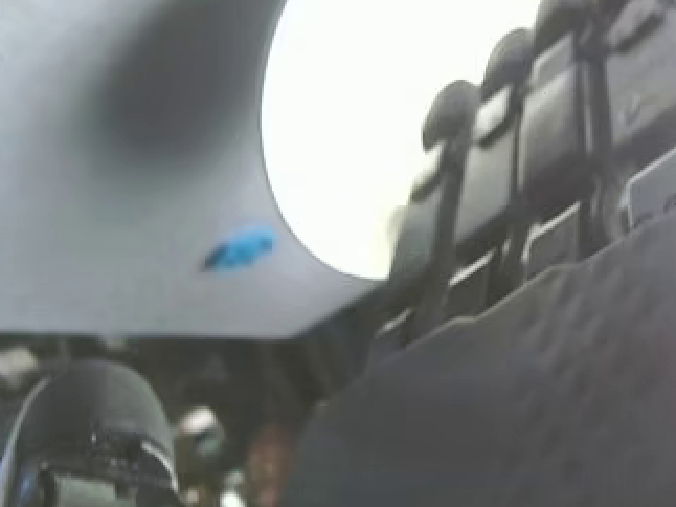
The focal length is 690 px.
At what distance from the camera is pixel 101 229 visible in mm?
421

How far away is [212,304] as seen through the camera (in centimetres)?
65.8

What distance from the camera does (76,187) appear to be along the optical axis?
0.366 meters

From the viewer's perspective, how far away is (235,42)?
315 mm

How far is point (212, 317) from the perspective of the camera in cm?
69.7

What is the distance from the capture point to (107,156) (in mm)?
353

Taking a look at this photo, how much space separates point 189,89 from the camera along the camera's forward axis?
0.332m

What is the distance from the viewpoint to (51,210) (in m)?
0.377
